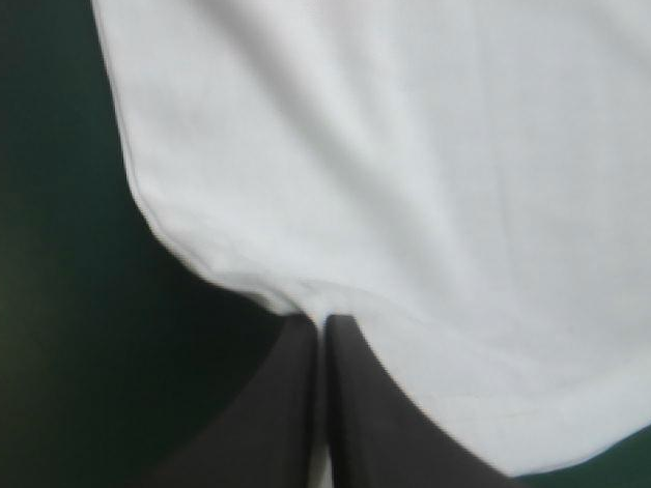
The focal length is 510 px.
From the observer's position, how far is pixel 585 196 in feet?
0.63

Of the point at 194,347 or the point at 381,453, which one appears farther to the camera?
the point at 194,347

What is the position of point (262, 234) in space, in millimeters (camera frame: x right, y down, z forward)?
(-20, -3, 165)

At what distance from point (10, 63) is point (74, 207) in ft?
0.15

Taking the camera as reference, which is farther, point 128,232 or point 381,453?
point 128,232

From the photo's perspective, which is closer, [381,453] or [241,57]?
[381,453]

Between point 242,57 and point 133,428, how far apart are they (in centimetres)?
12.3

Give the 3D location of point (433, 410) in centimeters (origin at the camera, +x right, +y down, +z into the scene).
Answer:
(3.7, 5.6, 17.9)

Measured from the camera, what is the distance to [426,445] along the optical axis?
7.0 cm

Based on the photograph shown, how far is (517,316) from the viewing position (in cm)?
19.1

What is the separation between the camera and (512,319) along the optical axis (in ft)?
0.63

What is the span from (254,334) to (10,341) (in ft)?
0.24

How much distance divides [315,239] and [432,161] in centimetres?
4.9

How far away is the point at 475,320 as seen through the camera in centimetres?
18.7

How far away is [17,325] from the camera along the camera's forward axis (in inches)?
6.22

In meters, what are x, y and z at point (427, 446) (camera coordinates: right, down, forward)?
(0.013, 0.027, 0.070)

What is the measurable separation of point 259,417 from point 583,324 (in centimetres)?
15.9

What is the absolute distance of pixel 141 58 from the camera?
0.15m

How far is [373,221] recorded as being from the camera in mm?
174

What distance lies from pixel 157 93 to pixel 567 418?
17.9cm

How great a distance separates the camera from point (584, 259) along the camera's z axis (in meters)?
0.19
